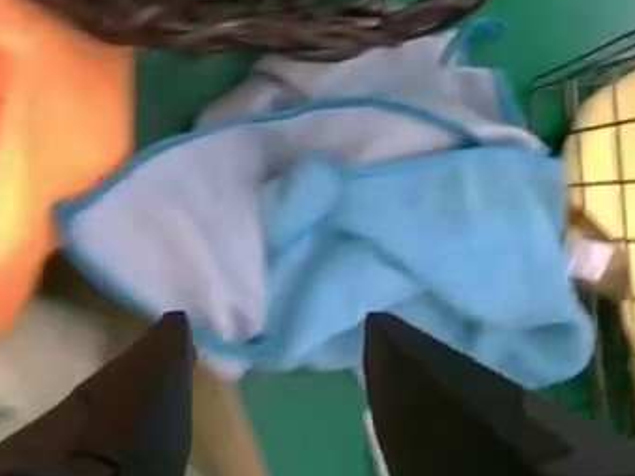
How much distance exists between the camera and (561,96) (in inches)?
15.73

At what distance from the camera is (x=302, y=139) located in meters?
0.280

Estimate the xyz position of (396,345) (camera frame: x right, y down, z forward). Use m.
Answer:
(0.011, 0.016, 0.095)

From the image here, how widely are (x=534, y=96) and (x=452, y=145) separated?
0.110 meters

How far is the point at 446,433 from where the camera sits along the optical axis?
8.1cm

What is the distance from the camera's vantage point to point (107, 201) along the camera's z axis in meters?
0.196

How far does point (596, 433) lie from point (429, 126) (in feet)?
0.809

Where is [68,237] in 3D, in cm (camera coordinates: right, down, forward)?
(-8.0, 0.0, 18.7)

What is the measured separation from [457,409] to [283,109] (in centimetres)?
21.9

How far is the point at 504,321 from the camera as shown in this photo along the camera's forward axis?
312 millimetres

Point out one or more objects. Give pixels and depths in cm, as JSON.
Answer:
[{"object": "blue towel", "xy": [392, 248], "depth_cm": 29.0}]

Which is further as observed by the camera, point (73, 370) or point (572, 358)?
point (572, 358)

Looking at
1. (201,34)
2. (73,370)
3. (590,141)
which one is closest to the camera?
(201,34)

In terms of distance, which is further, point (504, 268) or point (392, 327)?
point (504, 268)

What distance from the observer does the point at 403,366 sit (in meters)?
0.092

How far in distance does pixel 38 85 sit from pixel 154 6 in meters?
0.043

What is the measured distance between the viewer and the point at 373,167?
289 mm

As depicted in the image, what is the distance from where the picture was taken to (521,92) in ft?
1.264
